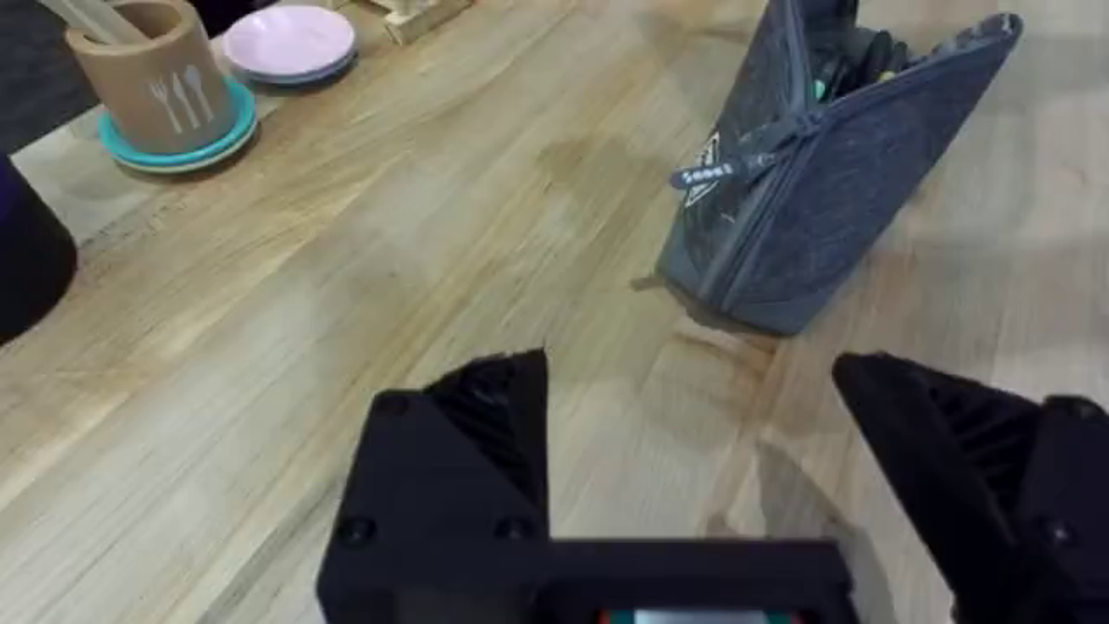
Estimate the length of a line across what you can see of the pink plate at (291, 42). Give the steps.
Actual span: about 7.9 cm
Edge pixels: (224, 40), (354, 40)
Span in pixels = 354 - 224 = 130 px
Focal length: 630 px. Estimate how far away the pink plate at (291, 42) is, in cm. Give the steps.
Distance = focal length * actual span / span in pixels = 630 * 7.9 / 130 = 38.3 cm
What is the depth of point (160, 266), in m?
0.307
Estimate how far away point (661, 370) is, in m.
0.286
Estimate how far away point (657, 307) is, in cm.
30.7
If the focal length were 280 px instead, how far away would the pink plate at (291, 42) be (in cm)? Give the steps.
Distance = focal length * actual span / span in pixels = 280 * 7.9 / 130 = 17.0 cm
